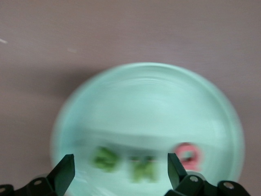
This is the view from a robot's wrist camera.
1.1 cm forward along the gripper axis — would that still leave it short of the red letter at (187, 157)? Yes.
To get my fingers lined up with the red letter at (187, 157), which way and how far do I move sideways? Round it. Right: 0.08 m.
